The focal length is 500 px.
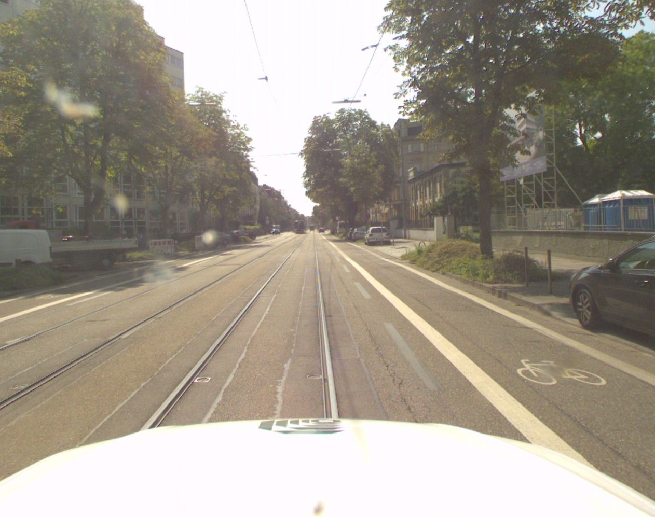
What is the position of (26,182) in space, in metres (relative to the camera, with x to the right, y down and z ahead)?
(-16.39, -4.08, 26.01)

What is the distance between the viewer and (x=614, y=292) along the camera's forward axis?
721cm

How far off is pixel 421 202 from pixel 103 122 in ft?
181

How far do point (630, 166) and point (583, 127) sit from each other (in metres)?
5.91

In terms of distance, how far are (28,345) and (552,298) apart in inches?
367

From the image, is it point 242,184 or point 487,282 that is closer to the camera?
point 487,282

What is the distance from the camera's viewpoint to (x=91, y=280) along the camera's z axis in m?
17.1

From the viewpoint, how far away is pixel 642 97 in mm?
32997

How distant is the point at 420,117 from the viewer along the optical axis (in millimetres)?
15602

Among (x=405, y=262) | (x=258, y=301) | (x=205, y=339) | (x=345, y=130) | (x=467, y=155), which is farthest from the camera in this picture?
(x=345, y=130)

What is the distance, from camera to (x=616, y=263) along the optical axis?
23.9 ft

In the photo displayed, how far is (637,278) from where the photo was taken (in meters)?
6.79

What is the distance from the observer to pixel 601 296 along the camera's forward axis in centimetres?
748

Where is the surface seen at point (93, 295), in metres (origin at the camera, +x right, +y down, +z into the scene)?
(-6.07, 0.93, 12.65)

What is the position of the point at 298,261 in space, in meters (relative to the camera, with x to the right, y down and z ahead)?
(-1.39, 0.10, 22.49)

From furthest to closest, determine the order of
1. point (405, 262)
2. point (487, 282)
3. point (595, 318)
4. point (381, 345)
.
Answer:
point (405, 262) > point (487, 282) > point (595, 318) > point (381, 345)

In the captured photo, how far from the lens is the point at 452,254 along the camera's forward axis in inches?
696

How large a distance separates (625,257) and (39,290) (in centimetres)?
1480

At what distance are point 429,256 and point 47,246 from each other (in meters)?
13.8

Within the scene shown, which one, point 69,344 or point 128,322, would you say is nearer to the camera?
point 69,344

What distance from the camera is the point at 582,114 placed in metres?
32.8

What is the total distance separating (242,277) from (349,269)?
12.8 ft

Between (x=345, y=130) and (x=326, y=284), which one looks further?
(x=345, y=130)
